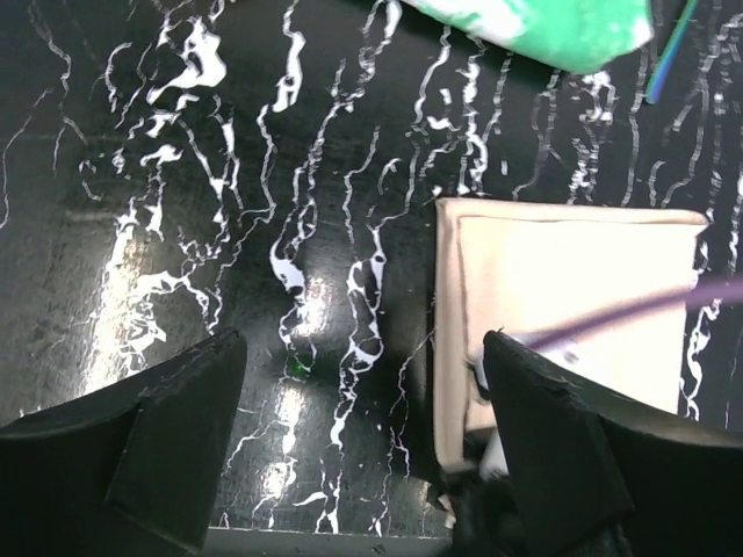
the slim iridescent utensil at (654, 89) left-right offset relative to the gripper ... 24.0 centimeters to the right
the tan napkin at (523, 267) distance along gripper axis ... 15.2 centimeters
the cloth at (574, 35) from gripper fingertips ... 28.7 centimeters
